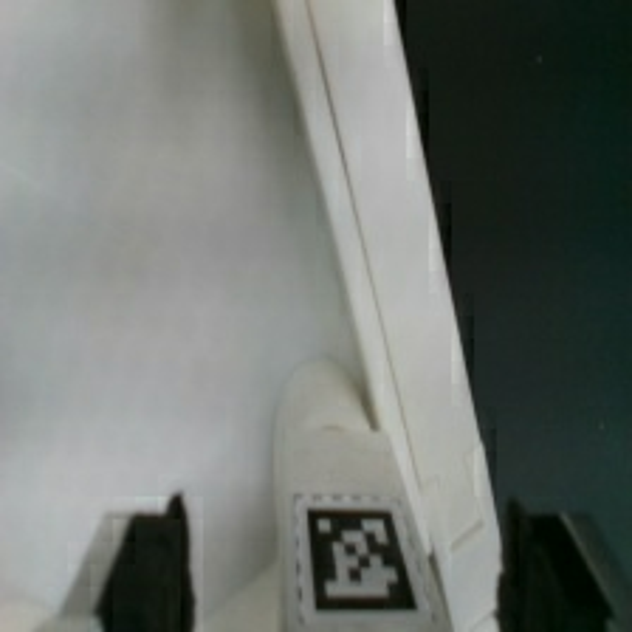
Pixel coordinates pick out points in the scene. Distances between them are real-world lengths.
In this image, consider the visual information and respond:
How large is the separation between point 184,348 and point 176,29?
0.057m

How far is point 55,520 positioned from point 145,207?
0.069 m

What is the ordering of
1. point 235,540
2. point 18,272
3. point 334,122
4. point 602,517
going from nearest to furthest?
1. point 334,122
2. point 18,272
3. point 235,540
4. point 602,517

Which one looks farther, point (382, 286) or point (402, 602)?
point (382, 286)

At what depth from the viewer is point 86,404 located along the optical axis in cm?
14.8

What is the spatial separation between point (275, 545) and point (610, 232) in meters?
0.139

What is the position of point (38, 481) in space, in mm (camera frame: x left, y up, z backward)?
(95, -32, -150)

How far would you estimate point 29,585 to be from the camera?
155mm

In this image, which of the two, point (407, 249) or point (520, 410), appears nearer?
point (407, 249)

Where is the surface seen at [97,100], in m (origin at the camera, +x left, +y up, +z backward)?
(0.068, 0.036, -0.136)

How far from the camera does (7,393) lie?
14.5 cm

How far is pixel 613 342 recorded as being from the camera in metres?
0.171

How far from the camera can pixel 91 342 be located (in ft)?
0.477

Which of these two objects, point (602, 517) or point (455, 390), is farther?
point (602, 517)

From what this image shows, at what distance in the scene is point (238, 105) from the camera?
13.9 centimetres

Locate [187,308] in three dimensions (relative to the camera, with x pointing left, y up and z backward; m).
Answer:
(0.044, 0.000, -0.147)

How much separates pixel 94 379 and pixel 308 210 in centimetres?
7.7

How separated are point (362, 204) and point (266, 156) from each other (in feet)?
0.119

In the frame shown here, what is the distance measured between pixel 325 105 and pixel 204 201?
1.86 inches

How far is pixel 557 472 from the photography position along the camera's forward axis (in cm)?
17.7

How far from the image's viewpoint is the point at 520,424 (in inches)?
6.74

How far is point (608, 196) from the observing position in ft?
0.530

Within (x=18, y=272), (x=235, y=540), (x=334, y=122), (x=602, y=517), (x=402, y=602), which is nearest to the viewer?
(x=402, y=602)
